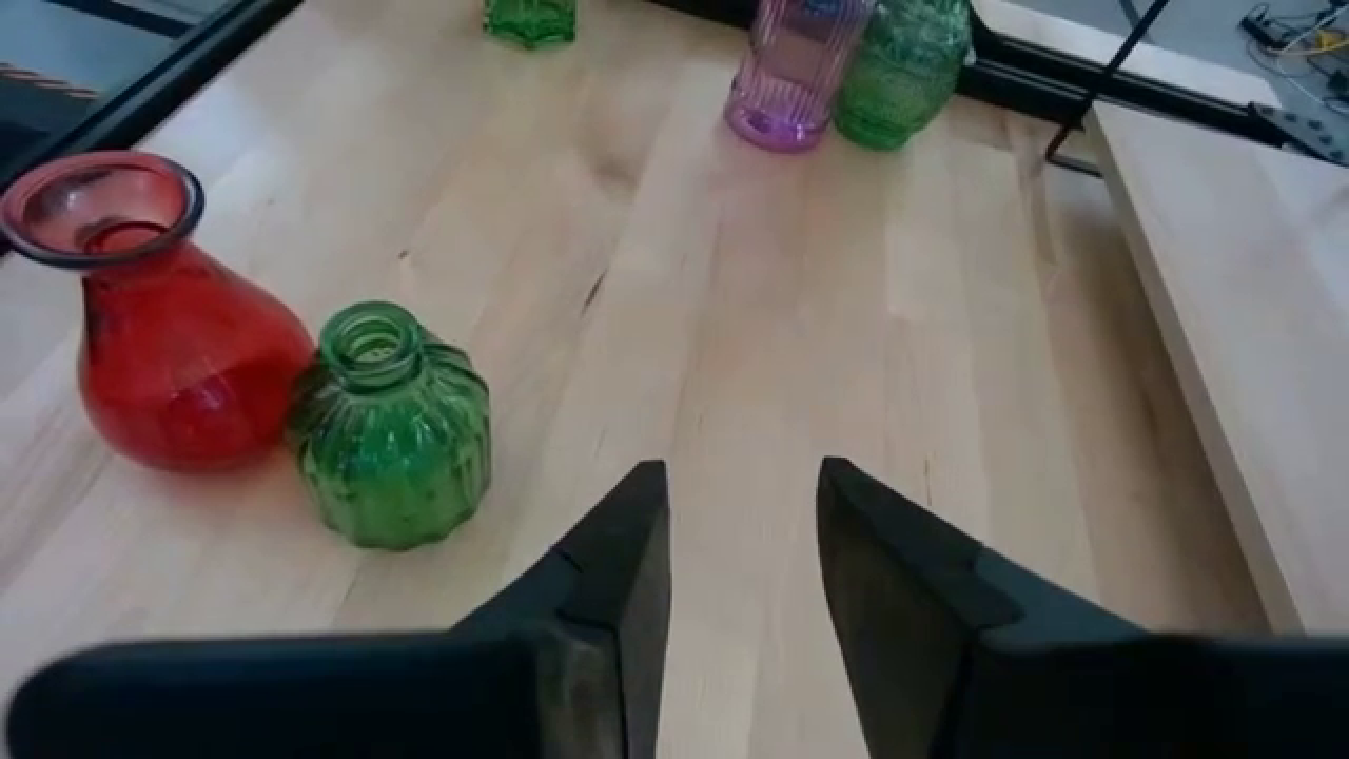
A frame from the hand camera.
| point-to-point distance the ribbed pink vase at [774, 104]–the green vase at [386, 422] (m) | 0.301 |
| the green vase at [386, 422] real width (m) | 0.070 |
| farther one between the green vase at [386, 422] and the ribbed pink vase at [774, 104] | ribbed pink vase |
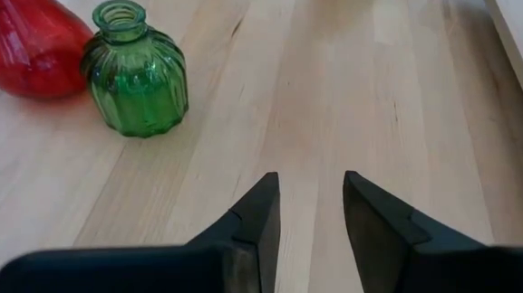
| point-to-point distance the red vase at [41, 34]–the green vase at [133, 61] (m) | 0.069 |
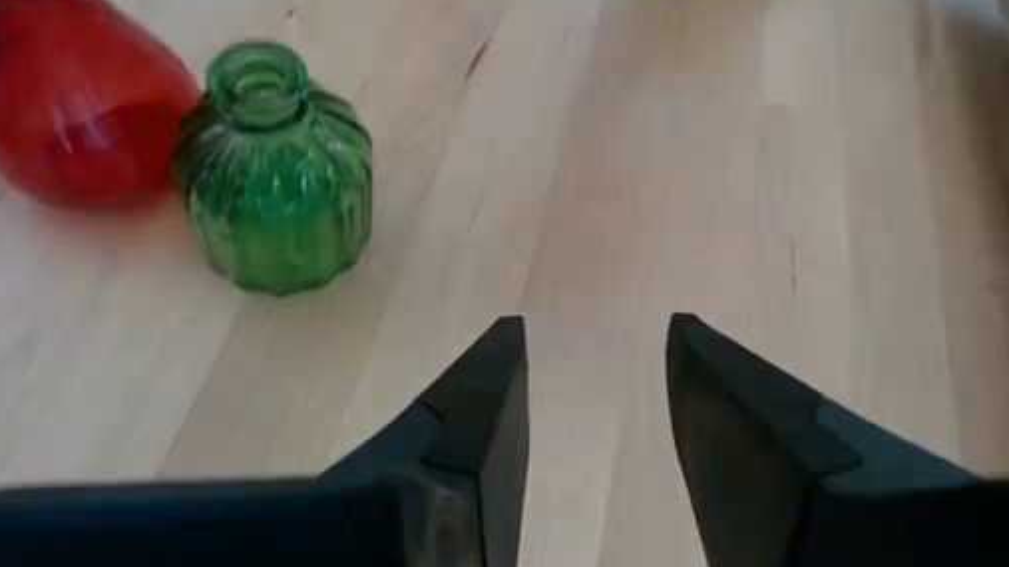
| point-to-point distance the red vase at [82, 90]–the green vase at [273, 160] (m) | 0.067 |
